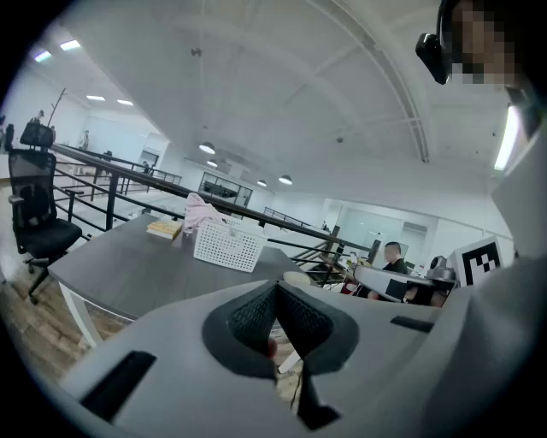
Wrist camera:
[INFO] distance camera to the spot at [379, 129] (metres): 2.11
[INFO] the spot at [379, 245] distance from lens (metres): 2.71
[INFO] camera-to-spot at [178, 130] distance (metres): 3.28
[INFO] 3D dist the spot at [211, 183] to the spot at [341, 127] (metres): 6.14
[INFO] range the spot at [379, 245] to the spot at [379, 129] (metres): 2.77
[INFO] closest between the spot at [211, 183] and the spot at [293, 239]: spot at [293, 239]
